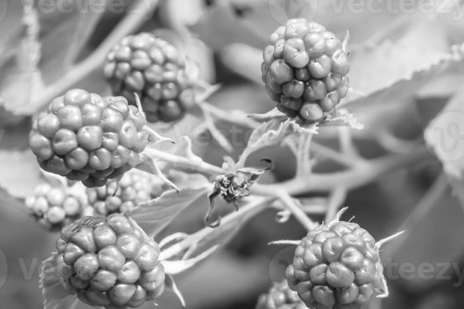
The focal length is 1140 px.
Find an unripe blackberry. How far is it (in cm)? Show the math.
Location: (88, 137)
Edge pixels: (30, 137), (149, 137)
Size in the image = 149 - 30 = 119 px
Actual size: about 1.8 cm
Depth = focal length * actual size / size in the image = 1140 * 1.8 / 119 = 17.2 cm
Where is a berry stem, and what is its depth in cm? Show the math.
Location: (184, 163)
Edge pixels: (146, 152), (220, 173)
Size in the image = sqrt((220 - 146)^2 + (173 - 152)^2) = 77 px
Actual size: about 1.3 cm
Depth = focal length * actual size / size in the image = 1140 * 1.3 / 77 = 19.2 cm
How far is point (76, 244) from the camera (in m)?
0.177
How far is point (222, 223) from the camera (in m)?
0.195
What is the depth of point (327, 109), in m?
0.183
